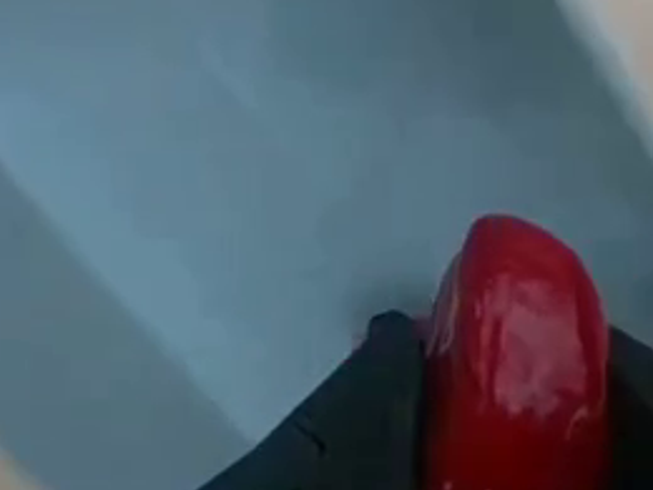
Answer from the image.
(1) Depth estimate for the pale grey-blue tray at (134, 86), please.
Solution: around 19.2 cm
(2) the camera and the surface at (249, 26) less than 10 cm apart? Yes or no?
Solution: no
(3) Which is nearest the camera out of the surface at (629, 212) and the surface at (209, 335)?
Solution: the surface at (629, 212)
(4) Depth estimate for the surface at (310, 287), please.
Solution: around 20.4 cm
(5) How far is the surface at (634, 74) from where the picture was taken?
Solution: around 16.9 cm
